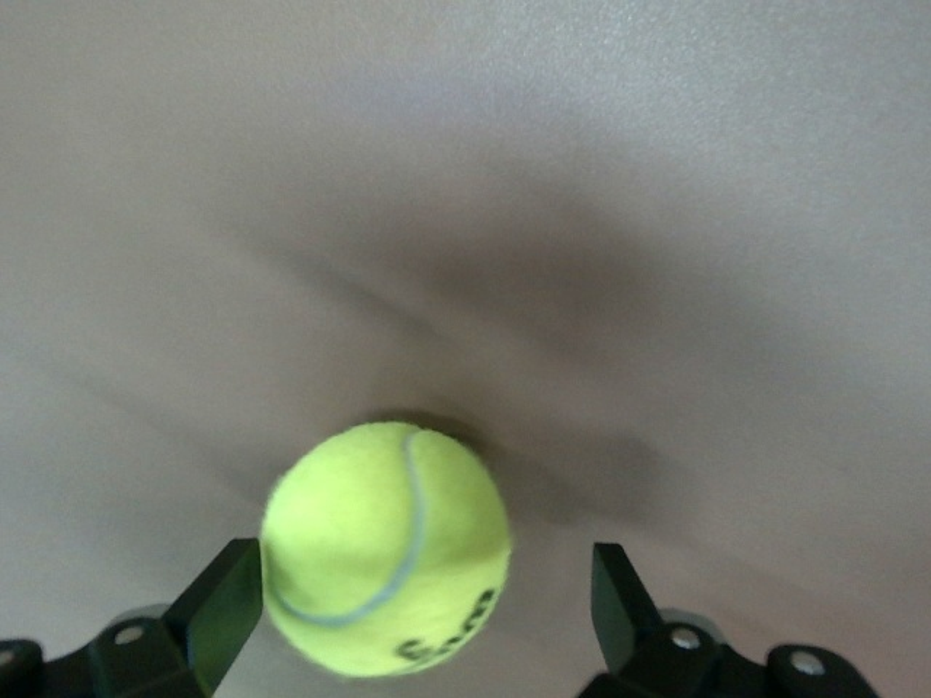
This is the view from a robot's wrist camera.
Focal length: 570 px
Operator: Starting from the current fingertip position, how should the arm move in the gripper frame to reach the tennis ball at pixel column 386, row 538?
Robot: 9 mm left, 18 mm up, 26 mm back.
